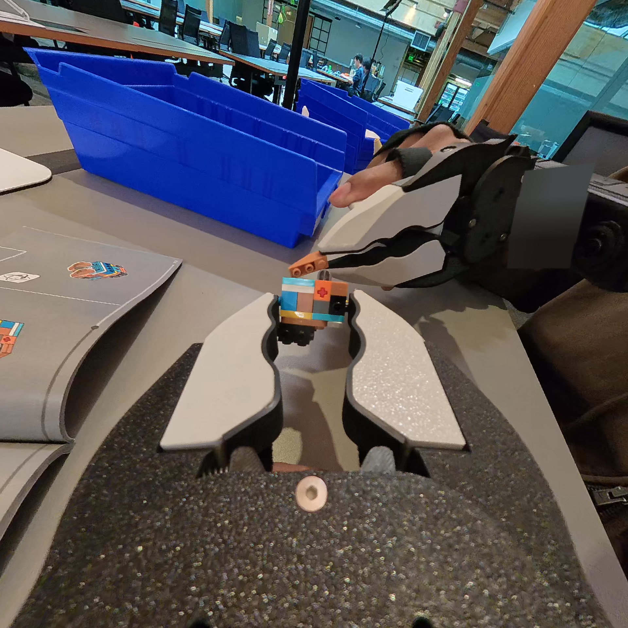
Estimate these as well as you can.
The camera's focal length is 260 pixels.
Question: How far away from the viewer does point (144, 7) sit? Report lengths in centimeters.
Answer: About 395.6 cm from the camera.

Question: What distance separates point (196, 436) from the camera? Report lengths in centimeters.
Answer: Maybe 6.4 cm.

Question: From this vantage point, how far off is point (13, 354)? Report lengths in centimeters.
Answer: Depth: 12.1 cm.

Question: How far does point (335, 109) lie from the point of view of this shot? Report lengths in centimeters.
Answer: Looks like 70.8 cm.

Question: Estimate the distance between the camera and point (623, 31). Report lengths in centimeters.
Answer: Its depth is about 322.4 cm.

